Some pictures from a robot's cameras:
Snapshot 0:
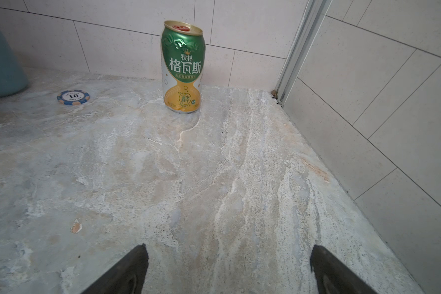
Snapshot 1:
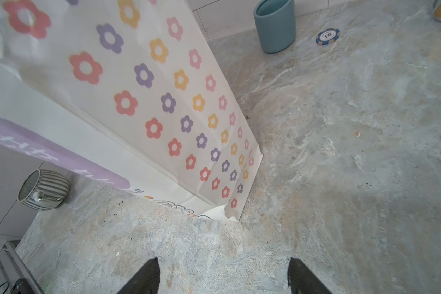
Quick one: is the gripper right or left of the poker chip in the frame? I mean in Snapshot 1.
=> left
